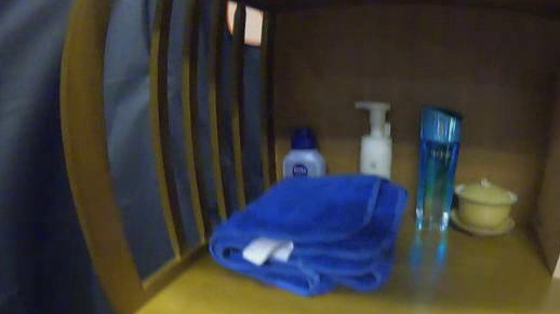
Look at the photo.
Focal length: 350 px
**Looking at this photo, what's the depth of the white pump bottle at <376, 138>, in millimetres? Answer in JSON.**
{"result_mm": 491}

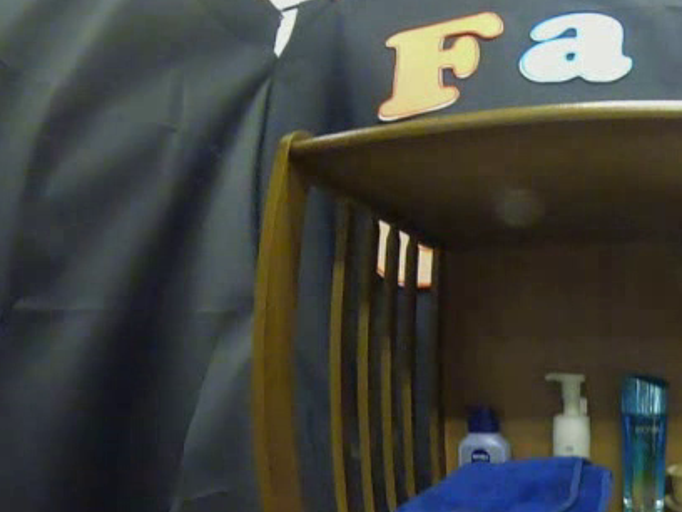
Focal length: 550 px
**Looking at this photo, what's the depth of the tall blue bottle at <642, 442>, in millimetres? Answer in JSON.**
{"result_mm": 508}

